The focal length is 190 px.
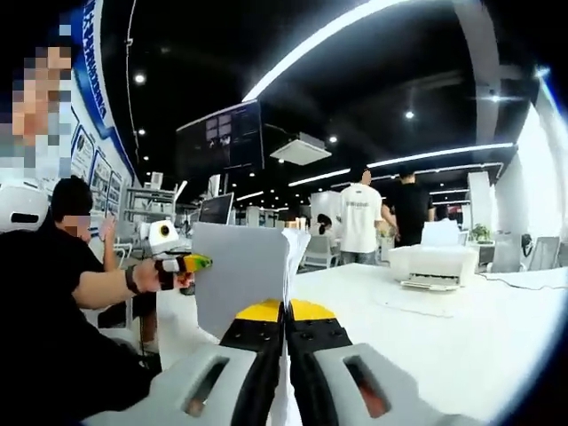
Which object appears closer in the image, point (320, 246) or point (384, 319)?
point (384, 319)

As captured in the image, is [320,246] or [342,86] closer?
[342,86]

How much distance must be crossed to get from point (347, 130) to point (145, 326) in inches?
154.79

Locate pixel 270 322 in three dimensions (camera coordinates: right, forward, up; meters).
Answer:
(-0.007, 0.081, -0.053)

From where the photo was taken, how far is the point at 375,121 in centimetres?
270.1

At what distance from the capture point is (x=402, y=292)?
553 mm

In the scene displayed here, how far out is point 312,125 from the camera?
3.113 m

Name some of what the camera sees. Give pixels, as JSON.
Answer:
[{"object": "white table", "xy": [462, 328]}]

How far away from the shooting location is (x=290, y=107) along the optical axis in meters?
2.648

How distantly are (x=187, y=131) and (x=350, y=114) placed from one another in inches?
106.60

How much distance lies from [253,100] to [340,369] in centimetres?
96.2

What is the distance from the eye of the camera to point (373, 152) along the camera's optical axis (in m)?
3.751

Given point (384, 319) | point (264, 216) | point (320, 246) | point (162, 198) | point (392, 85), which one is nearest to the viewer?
point (384, 319)

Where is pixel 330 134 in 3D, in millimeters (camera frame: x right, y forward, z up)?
(895, 3330, 1590)

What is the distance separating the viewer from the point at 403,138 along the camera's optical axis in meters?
2.994

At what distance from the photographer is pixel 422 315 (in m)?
0.344

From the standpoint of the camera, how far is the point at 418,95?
1776 mm

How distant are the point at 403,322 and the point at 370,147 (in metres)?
4.034
